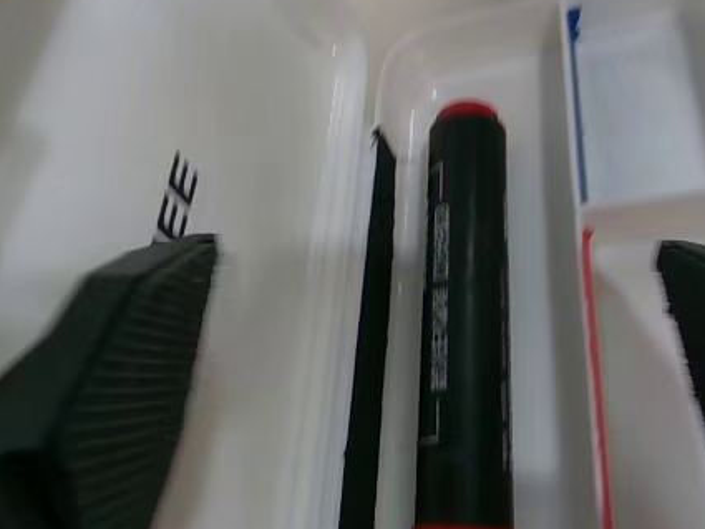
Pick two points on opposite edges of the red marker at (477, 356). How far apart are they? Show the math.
Physical span: about 1.9 cm
Edge pixels: (422, 356), (508, 356)
Span in pixels = 508 - 422 = 86 px
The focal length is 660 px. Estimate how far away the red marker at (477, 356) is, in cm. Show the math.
Depth = focal length * physical span / span in pixels = 660 * 1.9 / 86 = 14.6 cm
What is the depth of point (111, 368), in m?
0.07
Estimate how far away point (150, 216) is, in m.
0.12
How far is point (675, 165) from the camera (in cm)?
15.9
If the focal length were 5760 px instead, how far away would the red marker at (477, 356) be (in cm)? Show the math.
Depth = focal length * physical span / span in pixels = 5760 * 1.9 / 86 = 127.3 cm
